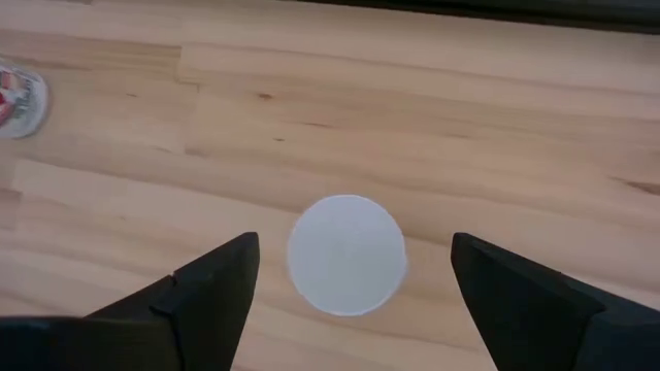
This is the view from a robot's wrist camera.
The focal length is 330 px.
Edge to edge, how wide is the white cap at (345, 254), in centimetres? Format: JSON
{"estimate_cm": 4.5}

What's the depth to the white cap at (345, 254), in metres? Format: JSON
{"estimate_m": 0.126}

